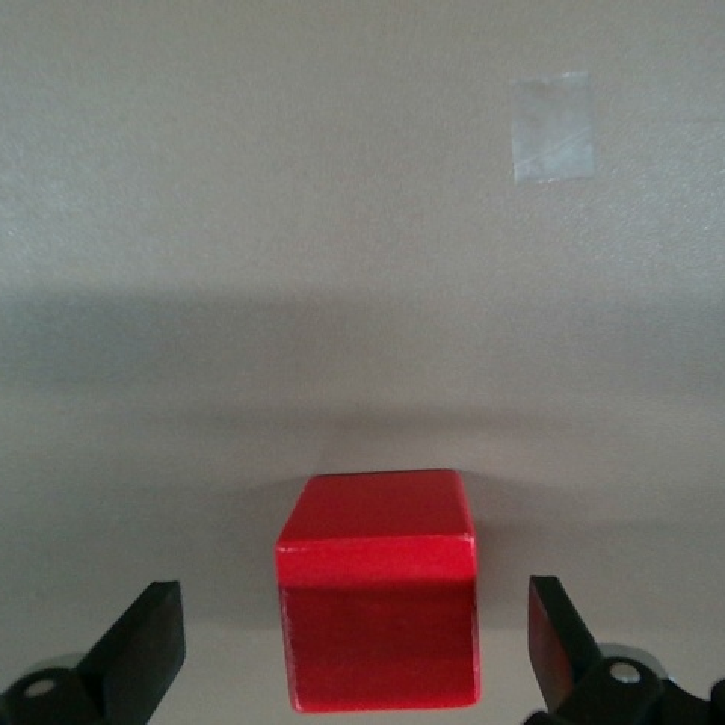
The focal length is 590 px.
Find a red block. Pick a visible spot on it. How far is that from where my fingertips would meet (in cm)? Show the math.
Where the fingertips would meet: pixel (359, 590), depth ≈ 16.4 cm
Red block: pixel (376, 547), depth ≈ 14.1 cm
Forward = object depth − fingertip depth = 14.1 − 16.4 = -2.3 cm
Right of the fingertips ≈ 0.6 cm
Down from the fingertips ≈ -1.9 cm
Total distance = √(forward² + right² + down²) = √((-2.3)² + 0.6² + (-1.9)²) = 3.0 cm
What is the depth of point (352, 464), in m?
0.188
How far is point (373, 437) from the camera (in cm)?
18.6
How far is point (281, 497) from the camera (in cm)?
19.0
